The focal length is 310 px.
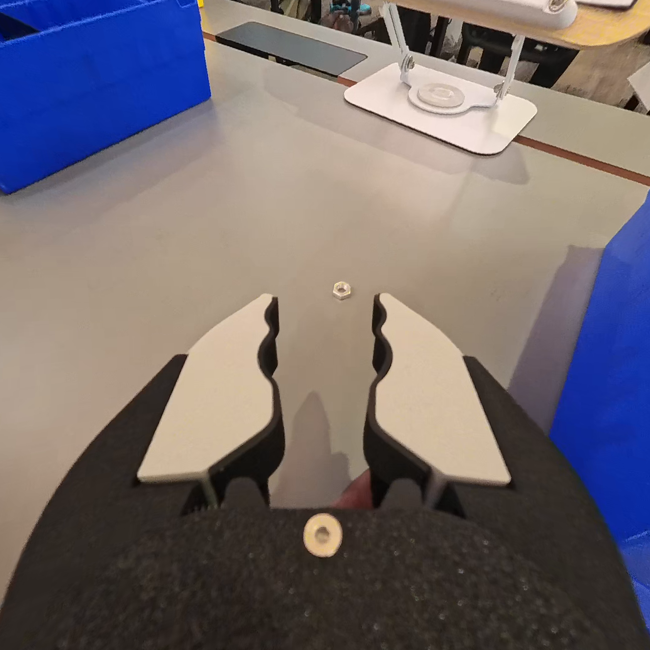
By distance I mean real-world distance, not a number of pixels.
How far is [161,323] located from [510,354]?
0.257 metres

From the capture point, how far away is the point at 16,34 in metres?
0.336

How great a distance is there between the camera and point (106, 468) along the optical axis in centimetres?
6.3

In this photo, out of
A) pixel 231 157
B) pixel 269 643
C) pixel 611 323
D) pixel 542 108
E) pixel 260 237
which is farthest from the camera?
pixel 542 108

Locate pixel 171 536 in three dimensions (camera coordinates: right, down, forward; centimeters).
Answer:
(-2.4, 3.3, 5.0)

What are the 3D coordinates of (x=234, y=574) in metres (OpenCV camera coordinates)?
(-0.013, 0.036, 0.046)

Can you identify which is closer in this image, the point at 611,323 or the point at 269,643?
the point at 269,643

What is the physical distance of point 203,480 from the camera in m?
0.062

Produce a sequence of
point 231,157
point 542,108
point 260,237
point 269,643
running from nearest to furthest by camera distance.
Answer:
point 269,643 → point 260,237 → point 231,157 → point 542,108

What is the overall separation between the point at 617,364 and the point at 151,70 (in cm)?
48.4

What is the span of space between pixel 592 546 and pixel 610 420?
116 millimetres

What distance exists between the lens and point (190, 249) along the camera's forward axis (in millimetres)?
271

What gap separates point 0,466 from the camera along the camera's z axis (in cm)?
18.0

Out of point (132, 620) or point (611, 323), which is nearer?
point (132, 620)

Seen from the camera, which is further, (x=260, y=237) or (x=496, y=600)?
(x=260, y=237)

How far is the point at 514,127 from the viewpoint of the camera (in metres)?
0.383

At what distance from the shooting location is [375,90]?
42.7 cm

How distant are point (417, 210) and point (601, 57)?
3495 millimetres

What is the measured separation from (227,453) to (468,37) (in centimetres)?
195.7

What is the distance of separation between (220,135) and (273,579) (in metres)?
0.433

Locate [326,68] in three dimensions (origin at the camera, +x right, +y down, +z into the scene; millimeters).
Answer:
(1, -397, 470)

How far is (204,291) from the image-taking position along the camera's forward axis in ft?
0.815

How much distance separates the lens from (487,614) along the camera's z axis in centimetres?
4.2
